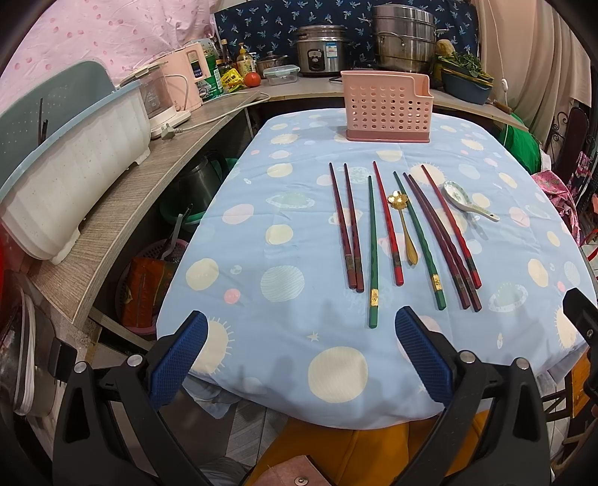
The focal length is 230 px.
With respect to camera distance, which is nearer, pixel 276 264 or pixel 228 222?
pixel 276 264

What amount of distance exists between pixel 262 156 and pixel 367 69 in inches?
39.27

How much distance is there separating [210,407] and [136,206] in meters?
0.395

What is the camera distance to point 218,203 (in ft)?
1.174

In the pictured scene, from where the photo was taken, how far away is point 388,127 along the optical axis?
1.303 ft

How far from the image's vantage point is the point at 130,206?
0.923 ft

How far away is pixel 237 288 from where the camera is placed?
0.247m

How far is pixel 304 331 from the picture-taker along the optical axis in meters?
0.206

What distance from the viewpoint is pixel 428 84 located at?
33.9cm

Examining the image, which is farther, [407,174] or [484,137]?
[484,137]

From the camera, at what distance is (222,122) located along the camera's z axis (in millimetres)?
472

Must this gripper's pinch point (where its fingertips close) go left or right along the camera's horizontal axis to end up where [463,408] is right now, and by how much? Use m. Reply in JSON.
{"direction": "right", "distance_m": 0.047}

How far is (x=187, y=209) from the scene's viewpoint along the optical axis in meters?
0.581

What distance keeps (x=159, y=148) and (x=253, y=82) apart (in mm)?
626

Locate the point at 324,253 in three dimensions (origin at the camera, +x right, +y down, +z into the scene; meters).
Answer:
(0.028, 0.013, 0.262)

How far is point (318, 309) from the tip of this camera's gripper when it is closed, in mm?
96

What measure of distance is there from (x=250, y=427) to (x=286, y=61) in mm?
1640

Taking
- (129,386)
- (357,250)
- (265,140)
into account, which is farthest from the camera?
(265,140)

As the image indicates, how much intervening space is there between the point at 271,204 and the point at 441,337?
29.1cm

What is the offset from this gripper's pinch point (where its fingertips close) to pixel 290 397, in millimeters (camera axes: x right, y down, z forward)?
(-8, 102, 39)

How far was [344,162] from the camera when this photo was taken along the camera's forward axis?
0.382 m

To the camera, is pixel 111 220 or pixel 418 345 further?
pixel 111 220

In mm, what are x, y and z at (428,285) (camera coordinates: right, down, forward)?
(136, 46, 213)

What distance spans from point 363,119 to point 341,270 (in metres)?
0.328

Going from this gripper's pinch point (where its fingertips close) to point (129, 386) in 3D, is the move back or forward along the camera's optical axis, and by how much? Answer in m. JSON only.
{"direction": "back", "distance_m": 0.083}

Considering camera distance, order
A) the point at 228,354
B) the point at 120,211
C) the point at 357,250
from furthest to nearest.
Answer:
the point at 120,211 > the point at 357,250 > the point at 228,354

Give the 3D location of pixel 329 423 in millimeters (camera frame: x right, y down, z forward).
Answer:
(27, 163, 160)
